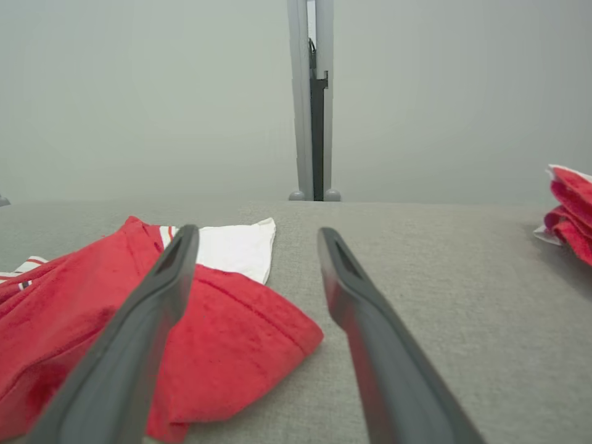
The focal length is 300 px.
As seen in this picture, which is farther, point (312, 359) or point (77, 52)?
point (77, 52)

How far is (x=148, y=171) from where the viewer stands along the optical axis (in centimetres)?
76.1

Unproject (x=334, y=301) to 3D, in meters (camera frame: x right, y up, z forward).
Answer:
(0.011, -0.023, 0.087)

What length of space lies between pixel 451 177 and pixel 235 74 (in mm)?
509

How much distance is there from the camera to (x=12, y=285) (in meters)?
0.193

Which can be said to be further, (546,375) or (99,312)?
(546,375)

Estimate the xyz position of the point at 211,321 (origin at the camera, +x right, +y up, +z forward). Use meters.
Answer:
(-0.050, -0.059, 0.174)

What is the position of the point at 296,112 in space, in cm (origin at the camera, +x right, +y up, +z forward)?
(0.0, 23.5, 64.7)

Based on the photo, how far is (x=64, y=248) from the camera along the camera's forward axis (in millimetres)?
326

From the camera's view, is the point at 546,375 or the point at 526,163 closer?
the point at 546,375

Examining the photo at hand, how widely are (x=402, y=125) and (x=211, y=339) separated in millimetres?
602

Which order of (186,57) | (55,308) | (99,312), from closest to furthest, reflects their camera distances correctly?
(99,312) → (55,308) → (186,57)

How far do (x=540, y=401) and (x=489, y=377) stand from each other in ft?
0.084

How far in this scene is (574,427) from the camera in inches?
6.43

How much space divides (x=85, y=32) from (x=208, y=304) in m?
0.764

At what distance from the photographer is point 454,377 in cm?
18.7

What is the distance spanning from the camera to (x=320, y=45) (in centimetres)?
58.7

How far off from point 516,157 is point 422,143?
180mm

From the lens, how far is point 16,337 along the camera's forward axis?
0.164 metres

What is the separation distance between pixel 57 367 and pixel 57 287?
65 mm

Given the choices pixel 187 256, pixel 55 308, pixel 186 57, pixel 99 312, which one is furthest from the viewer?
pixel 186 57

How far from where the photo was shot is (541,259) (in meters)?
0.285

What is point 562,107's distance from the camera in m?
0.584
